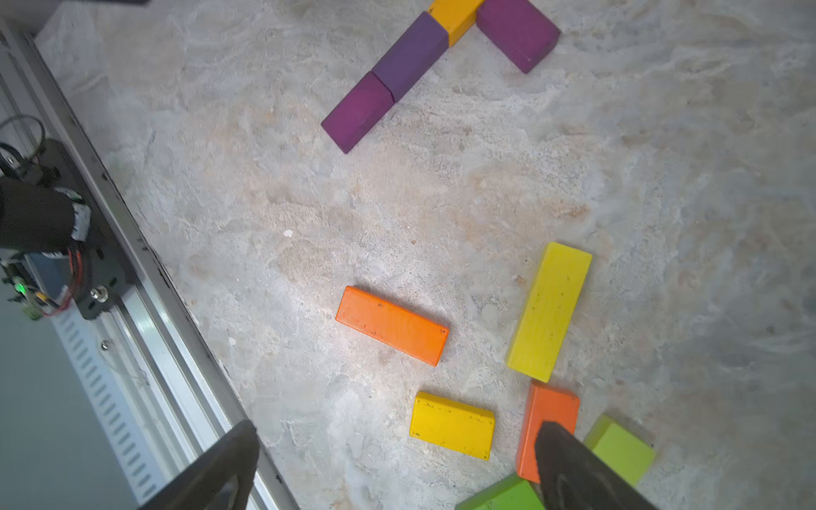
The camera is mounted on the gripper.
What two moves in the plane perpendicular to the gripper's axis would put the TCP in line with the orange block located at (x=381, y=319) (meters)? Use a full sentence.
The sideways and vertical offset from the gripper's axis to the orange block located at (x=381, y=319) is 0.014m to the left and 0.048m down.
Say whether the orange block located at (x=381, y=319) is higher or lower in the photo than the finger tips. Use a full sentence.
The orange block located at (x=381, y=319) is higher in the photo.
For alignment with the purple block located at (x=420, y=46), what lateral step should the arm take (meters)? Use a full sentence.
The lateral shift required before the jaws line up with the purple block located at (x=420, y=46) is 0.019m to the right.
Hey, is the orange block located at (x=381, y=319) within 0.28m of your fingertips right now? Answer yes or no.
yes
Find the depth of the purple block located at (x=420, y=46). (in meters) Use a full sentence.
The camera depth at the purple block located at (x=420, y=46) is 0.238m.
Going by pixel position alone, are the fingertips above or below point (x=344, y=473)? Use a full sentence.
In the photo, the fingertips are above point (x=344, y=473).
